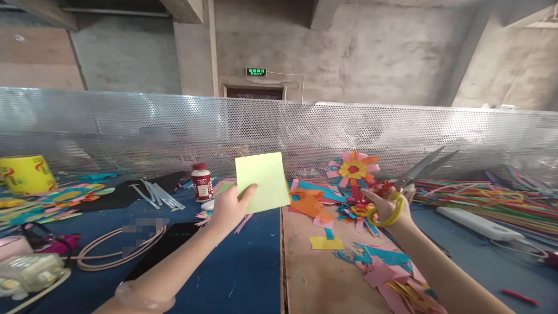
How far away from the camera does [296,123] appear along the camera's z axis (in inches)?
25.92

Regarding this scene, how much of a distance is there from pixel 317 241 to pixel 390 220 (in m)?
0.173

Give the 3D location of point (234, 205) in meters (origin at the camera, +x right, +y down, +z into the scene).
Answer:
(-0.077, 0.110, 0.247)

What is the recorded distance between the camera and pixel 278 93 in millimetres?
2522

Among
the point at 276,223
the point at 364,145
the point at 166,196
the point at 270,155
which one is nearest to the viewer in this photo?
the point at 270,155

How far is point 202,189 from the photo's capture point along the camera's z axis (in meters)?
0.471

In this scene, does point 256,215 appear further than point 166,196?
No

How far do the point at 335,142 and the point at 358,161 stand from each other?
0.376 metres

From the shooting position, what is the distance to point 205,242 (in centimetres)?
22.1

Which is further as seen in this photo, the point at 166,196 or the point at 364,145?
the point at 364,145

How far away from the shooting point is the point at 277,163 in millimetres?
306

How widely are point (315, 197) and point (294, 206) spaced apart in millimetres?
83

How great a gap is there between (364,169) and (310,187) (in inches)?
14.09

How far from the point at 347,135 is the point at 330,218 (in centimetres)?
47.0

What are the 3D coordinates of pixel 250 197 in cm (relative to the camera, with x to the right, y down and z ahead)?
(-5.3, 10.0, 27.2)

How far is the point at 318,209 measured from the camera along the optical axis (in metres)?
0.471

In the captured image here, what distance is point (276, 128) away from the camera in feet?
2.230

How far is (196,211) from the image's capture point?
0.439 m

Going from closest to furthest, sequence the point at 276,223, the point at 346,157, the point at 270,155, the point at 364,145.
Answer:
1. the point at 270,155
2. the point at 346,157
3. the point at 276,223
4. the point at 364,145

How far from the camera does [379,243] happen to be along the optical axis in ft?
1.133

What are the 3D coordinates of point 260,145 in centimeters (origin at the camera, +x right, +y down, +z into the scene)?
(-8.7, -7.6, 70.2)

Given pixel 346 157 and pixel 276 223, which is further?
pixel 276 223

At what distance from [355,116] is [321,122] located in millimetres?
151
